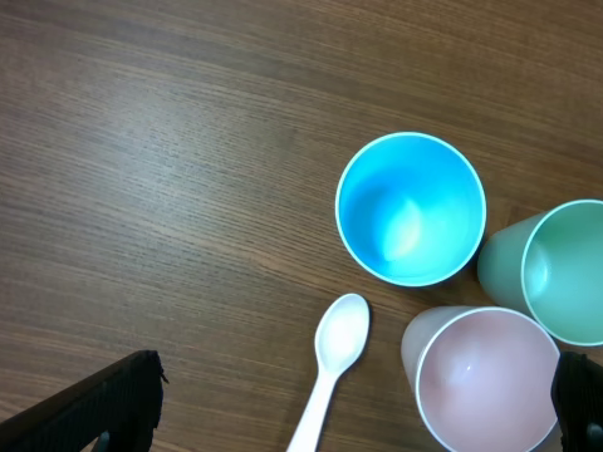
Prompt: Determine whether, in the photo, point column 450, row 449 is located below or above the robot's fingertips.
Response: Below

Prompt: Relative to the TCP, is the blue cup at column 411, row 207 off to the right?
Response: Yes

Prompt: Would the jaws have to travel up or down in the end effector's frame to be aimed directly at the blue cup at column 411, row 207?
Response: Down

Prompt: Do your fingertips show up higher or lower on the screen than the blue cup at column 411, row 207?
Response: Lower

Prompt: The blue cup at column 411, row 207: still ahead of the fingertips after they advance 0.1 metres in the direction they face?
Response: Yes

